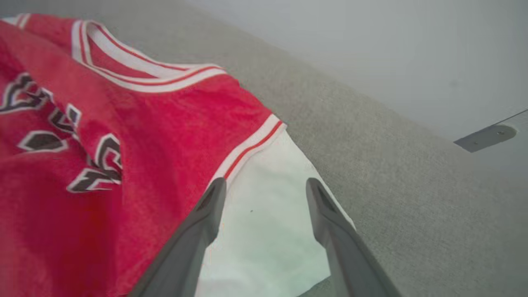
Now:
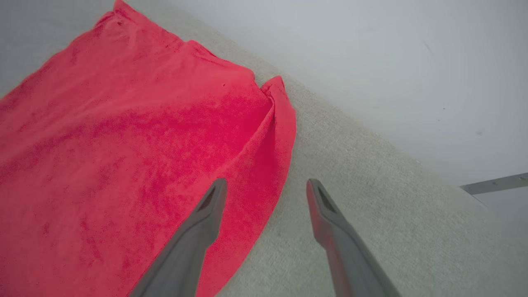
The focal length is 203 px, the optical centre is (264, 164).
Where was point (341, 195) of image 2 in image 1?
[310, 150]
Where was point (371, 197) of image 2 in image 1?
[340, 151]
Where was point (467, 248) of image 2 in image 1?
[439, 192]
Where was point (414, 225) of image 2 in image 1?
[384, 173]
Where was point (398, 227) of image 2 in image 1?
[369, 177]
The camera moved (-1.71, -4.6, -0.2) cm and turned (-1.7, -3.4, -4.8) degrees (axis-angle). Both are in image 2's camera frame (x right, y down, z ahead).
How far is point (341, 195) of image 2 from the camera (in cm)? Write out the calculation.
Same point in image 1: (310, 150)
Lens distortion: small
Corrected for the turn = (310, 150) rotated by (1.7, 3.4, 4.8) degrees = (324, 148)
Shift in y = 148 − 195 = -47 px
Pixels from centre = 148 − 164 = -16 px
Depth = (focal length × move down − pixels from centre × move ahead) / shift = (203 × (-4.6) − (-16) × (-0.2)) / (-47) = (-933.8 − 3.2) / (-47) = -937 / (-47) = 19.9 cm
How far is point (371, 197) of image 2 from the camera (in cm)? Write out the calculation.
Same point in image 1: (340, 151)
Lens distortion: small
Corrected for the turn = (340, 151) rotated by (1.7, 3.4, 4.8) degrees = (355, 152)
Shift in y = 152 − 197 = -45 px
Pixels from centre = 152 − 164 = -12 px
Depth = (focal length × move down − pixels from centre × move ahead) / shift = (203 × (-4.6) − (-12) × (-0.2)) / (-45) = (-933.8 − 2.4) / (-45) = -936.2 / (-45) = 20.8 cm
